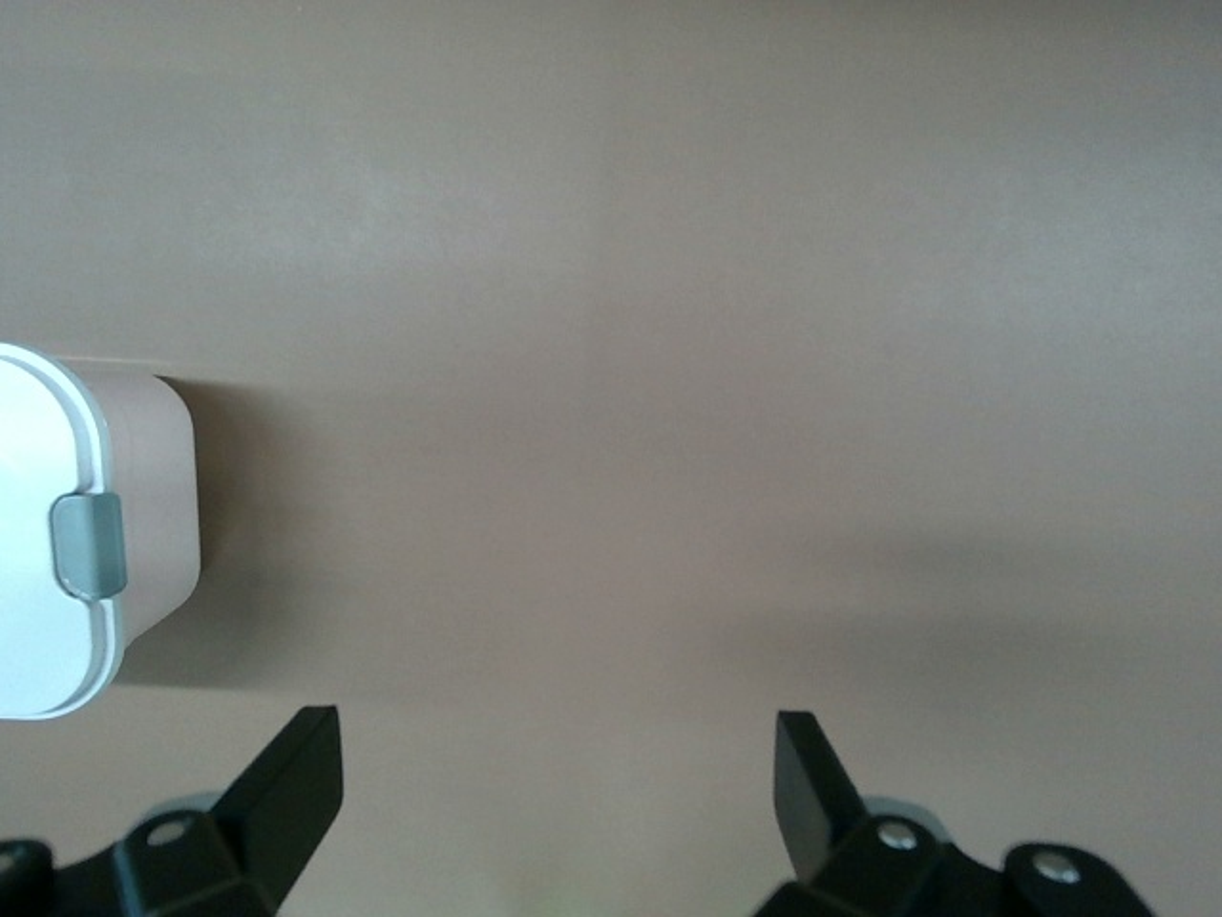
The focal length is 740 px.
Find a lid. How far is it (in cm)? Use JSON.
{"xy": [62, 524], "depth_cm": 42.1}
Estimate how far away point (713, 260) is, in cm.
54.6
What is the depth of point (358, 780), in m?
0.629
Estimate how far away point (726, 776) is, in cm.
61.4
